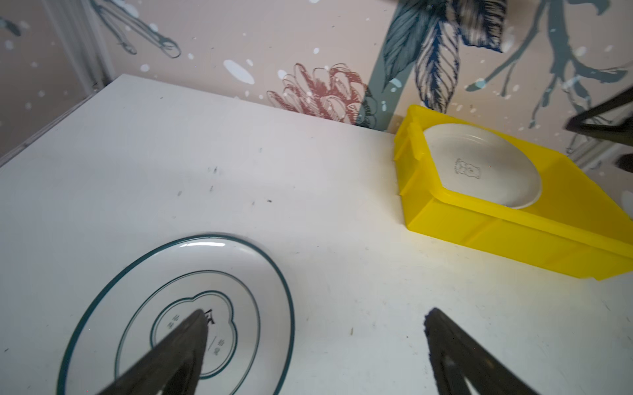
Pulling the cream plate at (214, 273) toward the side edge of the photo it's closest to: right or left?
left
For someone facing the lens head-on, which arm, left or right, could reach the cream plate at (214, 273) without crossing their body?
right
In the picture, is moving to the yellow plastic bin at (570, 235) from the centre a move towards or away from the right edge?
towards
